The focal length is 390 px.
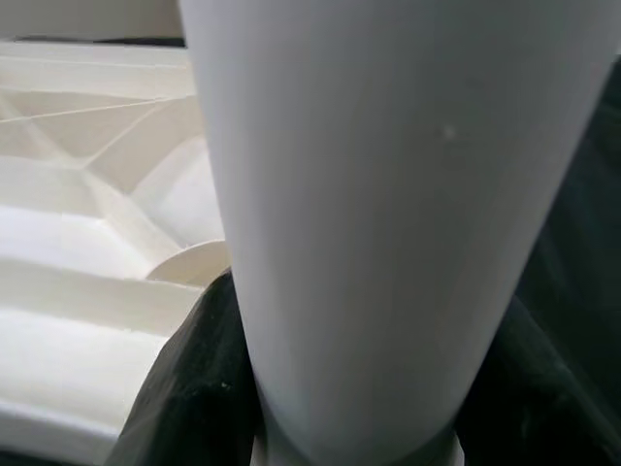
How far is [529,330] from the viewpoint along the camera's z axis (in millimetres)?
61

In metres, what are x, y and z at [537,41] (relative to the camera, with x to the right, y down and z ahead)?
(0.022, -0.018, 0.038)

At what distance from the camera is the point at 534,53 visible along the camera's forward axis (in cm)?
3.9

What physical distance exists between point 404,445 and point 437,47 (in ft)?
0.174

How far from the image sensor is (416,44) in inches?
1.48

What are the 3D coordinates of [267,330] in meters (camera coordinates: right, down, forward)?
(-0.006, 0.014, 0.055)

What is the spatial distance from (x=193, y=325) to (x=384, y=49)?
0.049 m

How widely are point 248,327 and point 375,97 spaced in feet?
0.122

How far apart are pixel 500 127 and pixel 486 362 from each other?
0.035 meters

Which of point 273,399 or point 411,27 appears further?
point 273,399

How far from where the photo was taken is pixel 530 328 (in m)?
0.061

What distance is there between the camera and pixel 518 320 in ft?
0.202

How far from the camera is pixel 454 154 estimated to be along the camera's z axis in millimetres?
43

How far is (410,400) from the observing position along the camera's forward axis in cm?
5.4

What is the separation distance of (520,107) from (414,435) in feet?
0.152

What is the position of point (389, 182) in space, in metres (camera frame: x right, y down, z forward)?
(0.009, -0.005, 0.045)

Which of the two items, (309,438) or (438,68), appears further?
(309,438)

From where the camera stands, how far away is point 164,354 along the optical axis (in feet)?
0.208

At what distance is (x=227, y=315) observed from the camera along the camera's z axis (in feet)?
0.207
